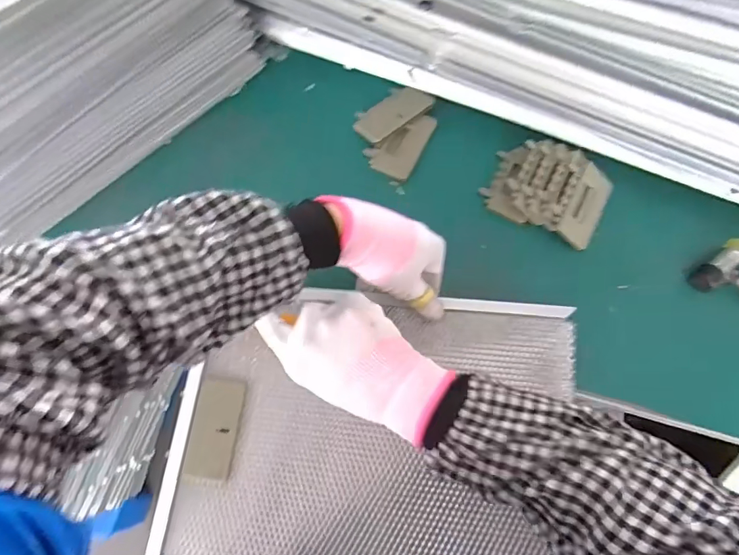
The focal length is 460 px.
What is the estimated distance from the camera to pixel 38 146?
1.417 ft

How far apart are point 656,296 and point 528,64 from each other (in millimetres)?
296

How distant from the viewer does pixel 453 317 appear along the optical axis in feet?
1.397

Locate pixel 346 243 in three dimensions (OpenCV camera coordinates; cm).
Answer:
(-1.6, -2.4, 32.4)

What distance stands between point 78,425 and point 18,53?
333mm

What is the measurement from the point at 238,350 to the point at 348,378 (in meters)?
0.138

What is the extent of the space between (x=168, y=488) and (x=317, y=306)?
0.206m

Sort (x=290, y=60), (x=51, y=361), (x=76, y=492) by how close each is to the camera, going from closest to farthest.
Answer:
1. (x=51, y=361)
2. (x=290, y=60)
3. (x=76, y=492)

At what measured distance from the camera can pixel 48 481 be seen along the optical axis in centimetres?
20.1

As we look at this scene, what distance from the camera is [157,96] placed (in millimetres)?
482

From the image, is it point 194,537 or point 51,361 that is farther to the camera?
point 194,537

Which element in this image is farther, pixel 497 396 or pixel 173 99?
pixel 173 99

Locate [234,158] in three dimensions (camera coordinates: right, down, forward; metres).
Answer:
(-0.155, -0.137, 0.527)

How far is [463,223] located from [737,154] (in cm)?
26.6

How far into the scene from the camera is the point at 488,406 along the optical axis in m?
0.316

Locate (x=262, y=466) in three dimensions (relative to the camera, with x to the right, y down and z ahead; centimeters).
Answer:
(-9.6, 16.9, 41.2)

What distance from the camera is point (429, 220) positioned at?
21.02 inches

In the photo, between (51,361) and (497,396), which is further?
(497,396)

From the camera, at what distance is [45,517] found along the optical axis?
19.0 centimetres

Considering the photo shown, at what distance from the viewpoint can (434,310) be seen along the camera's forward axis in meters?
0.418

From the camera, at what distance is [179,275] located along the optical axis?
0.263 meters

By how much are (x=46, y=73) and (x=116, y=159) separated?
4.35 inches

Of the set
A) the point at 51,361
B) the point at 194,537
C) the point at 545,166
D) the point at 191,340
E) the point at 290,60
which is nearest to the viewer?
the point at 51,361
